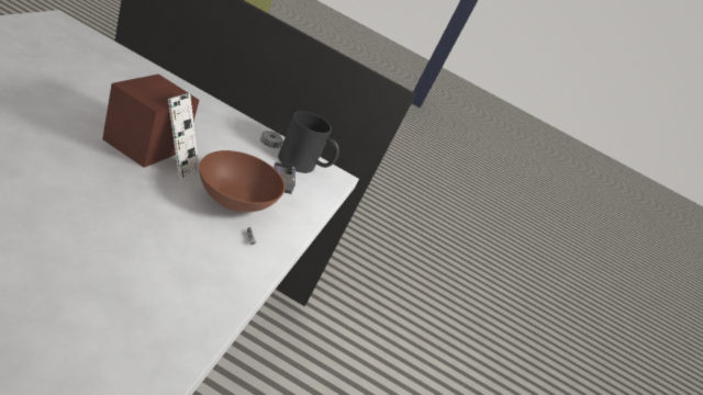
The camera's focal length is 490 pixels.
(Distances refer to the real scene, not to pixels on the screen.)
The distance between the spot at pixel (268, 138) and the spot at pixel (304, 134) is 12 cm.
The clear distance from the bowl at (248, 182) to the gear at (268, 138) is 15 cm.
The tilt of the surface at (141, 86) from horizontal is 0 degrees.
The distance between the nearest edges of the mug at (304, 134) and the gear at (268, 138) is 1 cm.
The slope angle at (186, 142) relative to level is 65 degrees.
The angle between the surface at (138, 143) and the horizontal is 90 degrees.
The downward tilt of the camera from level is 30 degrees.
